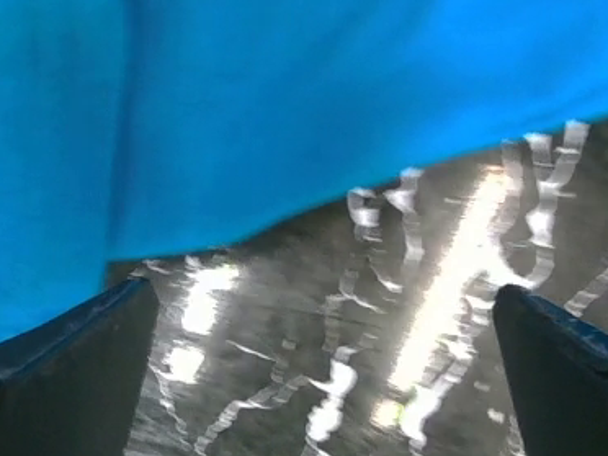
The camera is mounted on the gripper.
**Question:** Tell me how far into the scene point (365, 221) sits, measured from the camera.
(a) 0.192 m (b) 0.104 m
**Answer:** (a) 0.192 m

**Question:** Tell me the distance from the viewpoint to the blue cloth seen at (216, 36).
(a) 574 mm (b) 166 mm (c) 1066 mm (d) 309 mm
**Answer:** (b) 166 mm

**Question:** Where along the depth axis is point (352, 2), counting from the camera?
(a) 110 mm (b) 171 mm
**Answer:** (b) 171 mm

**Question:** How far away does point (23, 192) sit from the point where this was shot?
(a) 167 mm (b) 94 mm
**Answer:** (a) 167 mm

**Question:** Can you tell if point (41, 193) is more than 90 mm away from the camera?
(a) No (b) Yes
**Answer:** (b) Yes

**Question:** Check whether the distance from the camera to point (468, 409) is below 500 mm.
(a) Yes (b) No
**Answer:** (a) Yes

